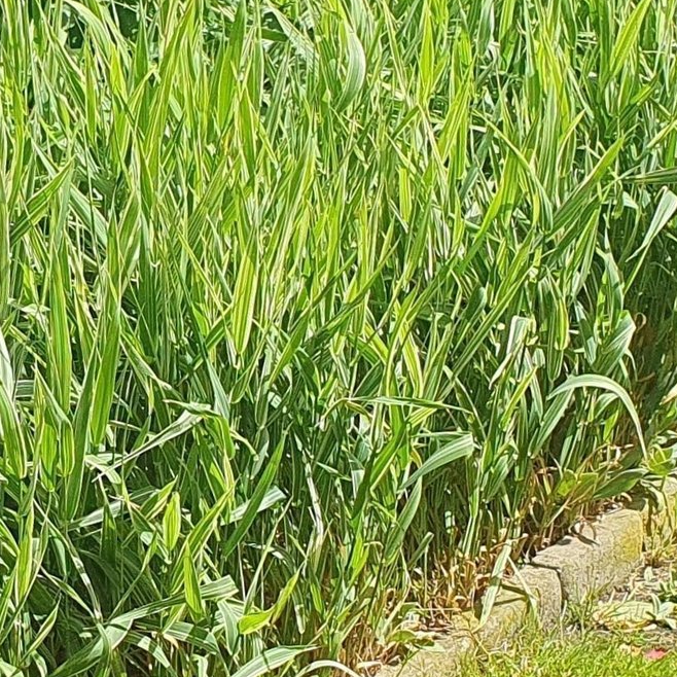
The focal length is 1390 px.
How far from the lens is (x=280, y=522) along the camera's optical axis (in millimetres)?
2255

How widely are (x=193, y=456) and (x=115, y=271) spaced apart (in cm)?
30

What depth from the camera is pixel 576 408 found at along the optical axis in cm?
281

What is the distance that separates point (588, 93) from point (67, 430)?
4.73 ft

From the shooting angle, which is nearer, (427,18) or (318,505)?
(318,505)

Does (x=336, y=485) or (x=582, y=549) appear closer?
(x=336, y=485)

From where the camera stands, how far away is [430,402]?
2152 millimetres

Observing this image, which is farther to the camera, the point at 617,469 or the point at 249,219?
the point at 617,469

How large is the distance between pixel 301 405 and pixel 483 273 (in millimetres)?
498

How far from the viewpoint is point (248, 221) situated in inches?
83.9

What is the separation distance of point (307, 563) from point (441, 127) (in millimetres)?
862

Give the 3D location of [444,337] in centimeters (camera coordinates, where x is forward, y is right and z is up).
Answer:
(237, 18, 0)

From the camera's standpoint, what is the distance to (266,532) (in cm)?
221

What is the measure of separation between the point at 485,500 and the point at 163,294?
87 centimetres

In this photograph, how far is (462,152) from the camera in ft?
8.37

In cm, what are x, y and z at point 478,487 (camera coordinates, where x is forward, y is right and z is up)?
(255, 26, -27)

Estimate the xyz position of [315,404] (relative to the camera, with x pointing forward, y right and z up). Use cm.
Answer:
(221, -4, -11)

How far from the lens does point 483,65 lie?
2.93 metres

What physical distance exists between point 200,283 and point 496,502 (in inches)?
37.2

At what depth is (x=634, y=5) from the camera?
3087 mm

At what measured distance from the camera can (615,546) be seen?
2884mm
